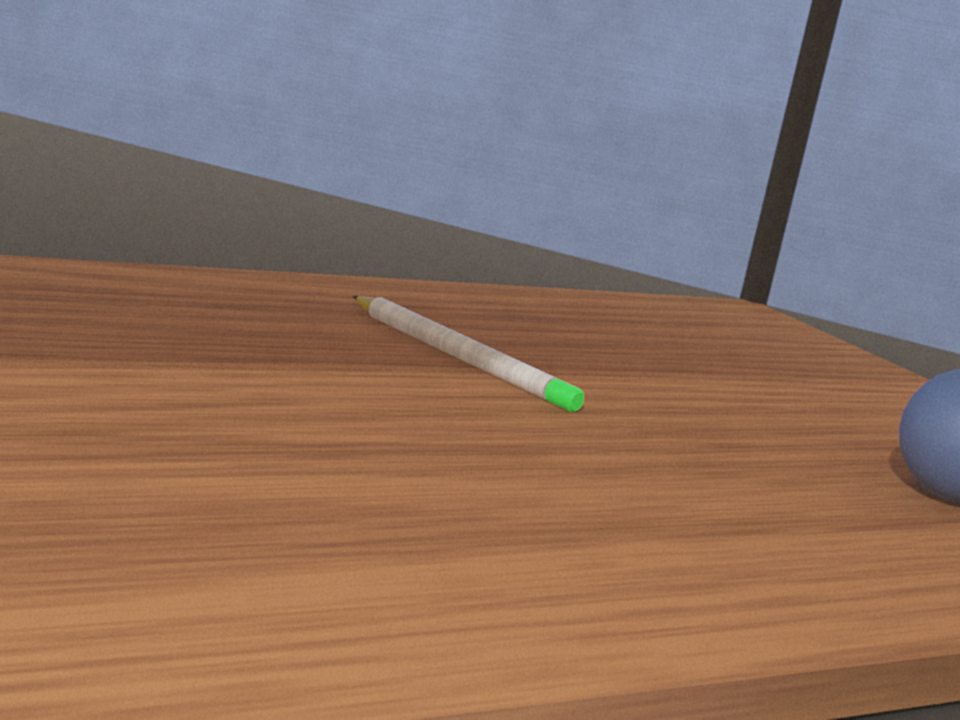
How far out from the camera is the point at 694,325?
57.7cm

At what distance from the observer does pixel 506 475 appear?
364 millimetres

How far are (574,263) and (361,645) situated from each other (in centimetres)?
48.8

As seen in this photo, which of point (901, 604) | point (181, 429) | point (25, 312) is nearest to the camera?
point (901, 604)

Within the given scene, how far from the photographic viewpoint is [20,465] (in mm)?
312

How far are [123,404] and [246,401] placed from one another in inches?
1.37

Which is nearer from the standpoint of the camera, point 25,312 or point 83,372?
point 83,372

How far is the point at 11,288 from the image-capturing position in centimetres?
44.4

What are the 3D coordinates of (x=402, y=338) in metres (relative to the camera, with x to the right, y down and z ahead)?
(-0.026, -0.007, 0.474)

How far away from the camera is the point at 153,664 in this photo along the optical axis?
0.791 ft

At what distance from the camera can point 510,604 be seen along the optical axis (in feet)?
0.95

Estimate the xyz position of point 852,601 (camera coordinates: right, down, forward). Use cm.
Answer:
(8.7, 5.6, 32.6)

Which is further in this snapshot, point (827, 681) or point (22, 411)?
point (22, 411)

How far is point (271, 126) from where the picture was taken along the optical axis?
2.73 metres

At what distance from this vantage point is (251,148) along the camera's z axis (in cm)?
274.4

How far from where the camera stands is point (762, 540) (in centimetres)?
35.3

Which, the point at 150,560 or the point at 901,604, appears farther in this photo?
the point at 901,604

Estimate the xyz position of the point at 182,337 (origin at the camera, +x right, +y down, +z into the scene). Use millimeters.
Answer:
(-91, -7, 428)

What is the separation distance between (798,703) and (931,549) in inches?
3.96

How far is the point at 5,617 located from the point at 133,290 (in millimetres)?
234

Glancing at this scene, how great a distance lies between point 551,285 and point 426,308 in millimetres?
160

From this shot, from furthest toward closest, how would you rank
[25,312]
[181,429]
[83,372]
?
[25,312], [83,372], [181,429]

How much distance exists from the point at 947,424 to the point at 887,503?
28 millimetres
